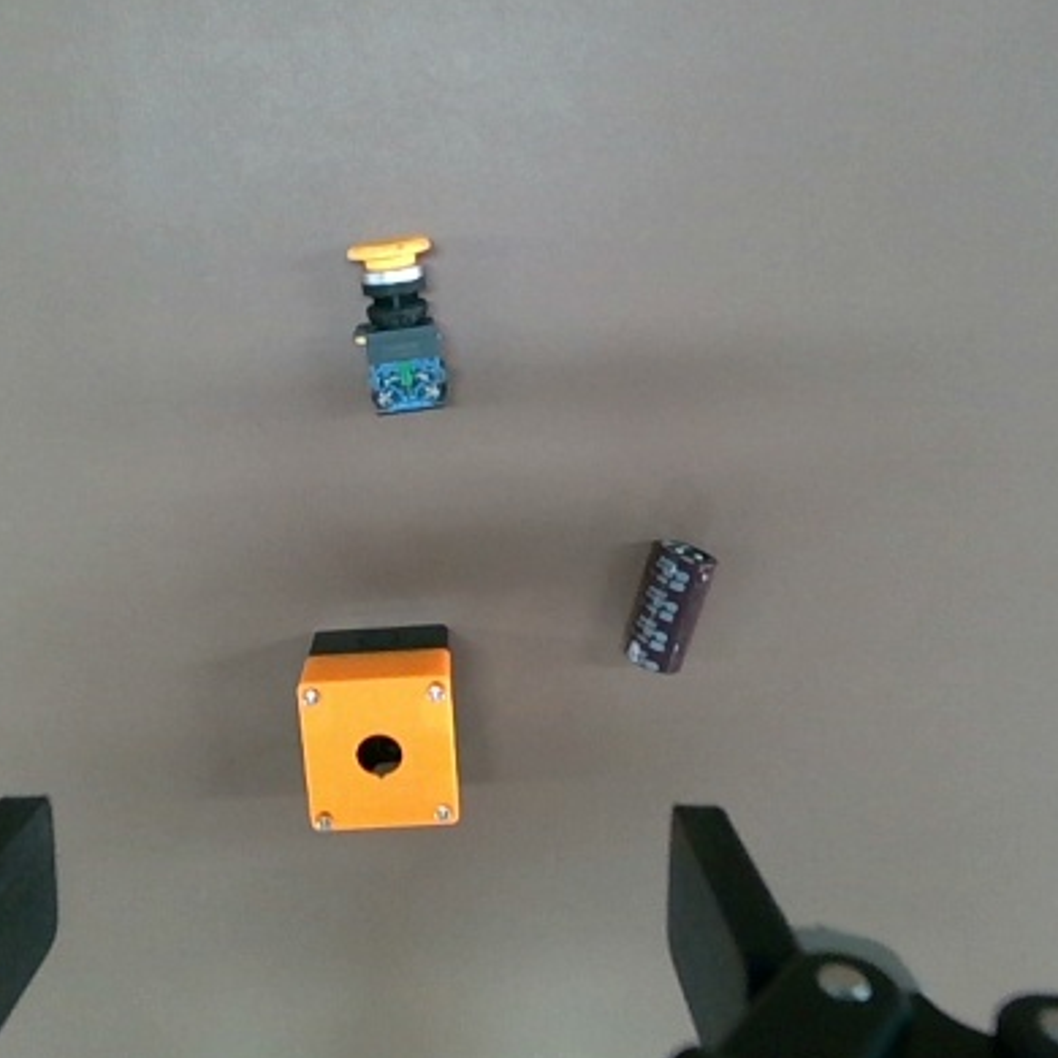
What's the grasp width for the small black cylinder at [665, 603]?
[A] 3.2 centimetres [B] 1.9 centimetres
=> A
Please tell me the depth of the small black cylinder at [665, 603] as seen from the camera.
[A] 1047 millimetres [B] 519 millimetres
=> B
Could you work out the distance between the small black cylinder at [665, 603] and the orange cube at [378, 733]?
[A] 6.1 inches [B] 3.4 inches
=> A
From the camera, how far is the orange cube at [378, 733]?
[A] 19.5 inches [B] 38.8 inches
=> A
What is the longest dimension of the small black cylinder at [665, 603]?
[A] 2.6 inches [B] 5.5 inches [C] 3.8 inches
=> A
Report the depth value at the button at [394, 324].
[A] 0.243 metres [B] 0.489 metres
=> B
